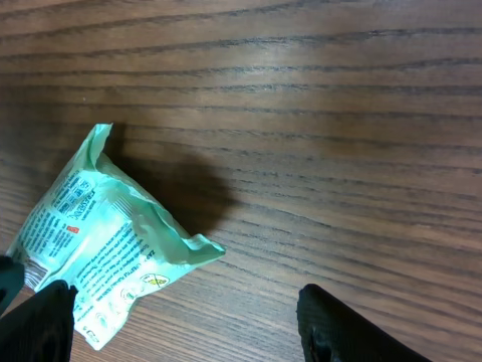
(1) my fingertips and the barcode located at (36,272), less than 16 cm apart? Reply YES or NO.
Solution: YES
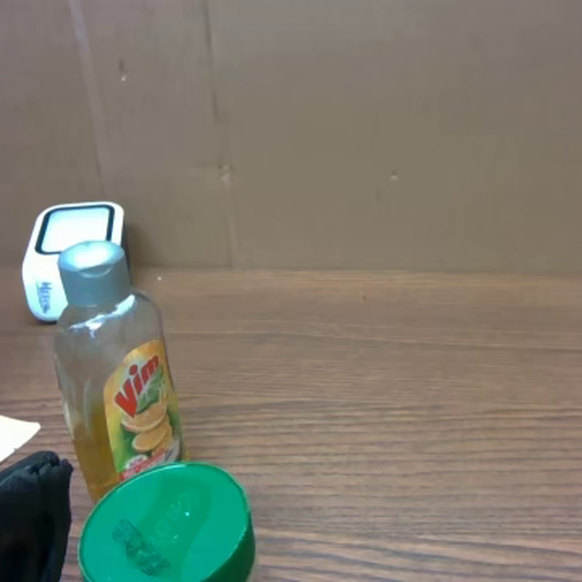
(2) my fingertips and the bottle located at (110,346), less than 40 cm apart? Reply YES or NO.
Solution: YES
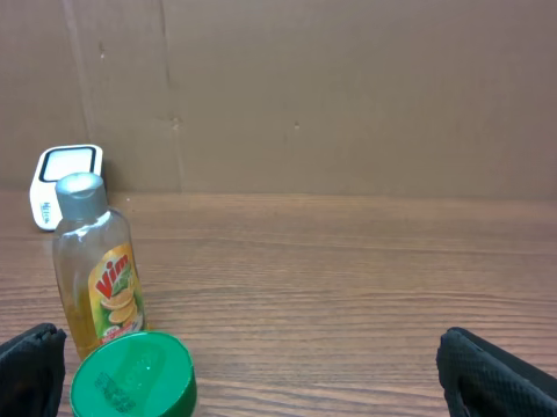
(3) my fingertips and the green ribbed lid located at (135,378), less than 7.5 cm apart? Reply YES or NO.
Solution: NO
